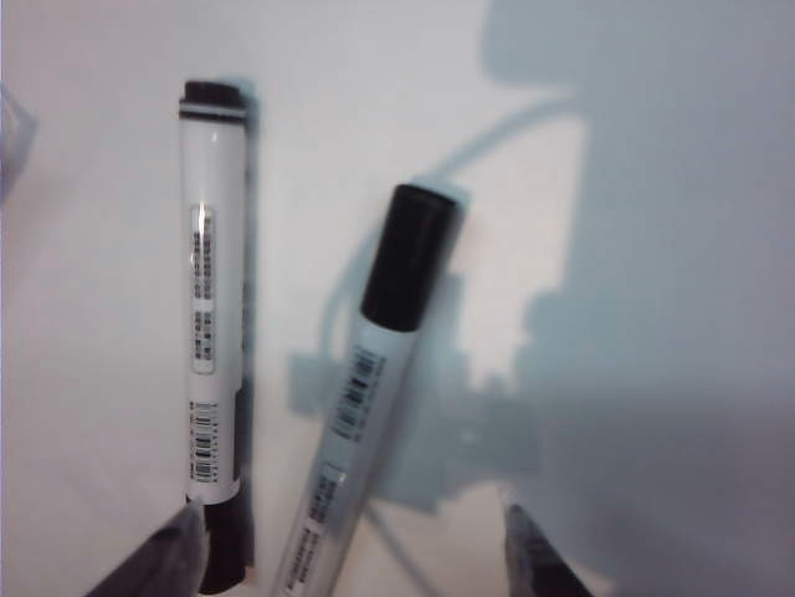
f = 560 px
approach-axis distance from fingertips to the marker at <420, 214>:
4.8 cm
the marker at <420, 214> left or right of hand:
right
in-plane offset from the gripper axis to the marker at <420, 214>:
1.1 cm right, 3.4 cm up
